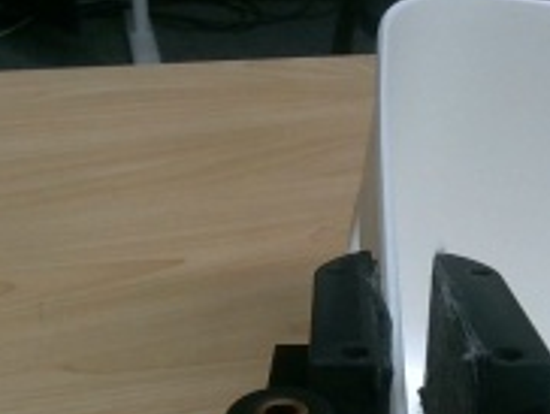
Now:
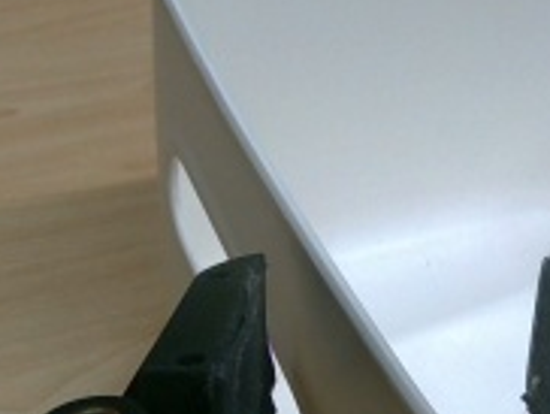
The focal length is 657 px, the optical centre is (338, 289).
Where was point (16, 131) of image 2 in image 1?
[182, 283]
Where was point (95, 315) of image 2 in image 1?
out of view
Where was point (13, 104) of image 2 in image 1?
[181, 252]
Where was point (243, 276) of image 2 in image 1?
on the gripper
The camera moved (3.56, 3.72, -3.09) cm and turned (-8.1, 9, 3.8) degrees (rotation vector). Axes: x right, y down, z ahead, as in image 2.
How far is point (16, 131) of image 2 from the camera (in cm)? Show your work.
In image 1: (182, 283)
Lens distortion: small
With the camera's turn undone = (182, 283) rotated by (8.1, -9, -3.8) degrees = (62, 201)
Parallax in y = 201 − 131 = 70 px
Pixels from centre = 201 − 289 = -88 px
Depth = (focal length × move down − pixels from centre × move ahead) ÷ parallax = (657 × 3.72 − (-88) × (-3.09)) ÷ 70 = (2444.04 − 271.92) ÷ 70 = 2172.12 ÷ 70 = 31.0 cm
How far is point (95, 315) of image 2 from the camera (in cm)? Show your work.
In image 1: out of view, so can't triangulate
Depth ≈ 24.9 cm
